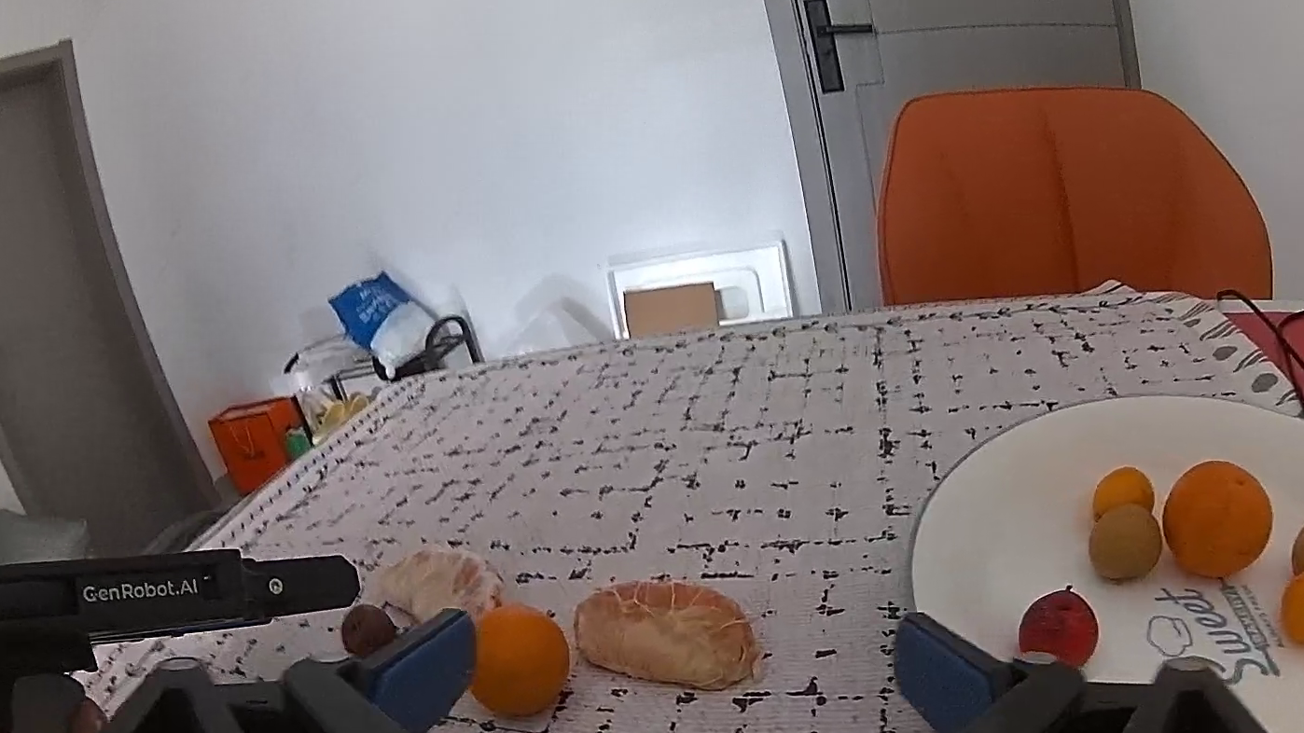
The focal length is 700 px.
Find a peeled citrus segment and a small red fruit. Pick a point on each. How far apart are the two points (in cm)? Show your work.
Peeled citrus segment: pixel (674, 632), depth ≈ 22.6 cm
Small red fruit: pixel (1059, 624), depth ≈ 17.4 cm
Offset across the image ≈ 11.1 cm
Depth offset = 22.6 − 17.4 = 5.2 cm
Distance = √(offset across the image² + depth offset²) = √(11.1² + 5.2²) = 12.3 cm
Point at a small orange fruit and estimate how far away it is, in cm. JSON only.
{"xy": [520, 644], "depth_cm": 21.5}
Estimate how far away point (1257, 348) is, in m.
0.301
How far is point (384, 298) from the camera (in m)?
1.852
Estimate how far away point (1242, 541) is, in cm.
17.2
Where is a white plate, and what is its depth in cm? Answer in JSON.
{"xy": [1001, 532], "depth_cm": 21.9}
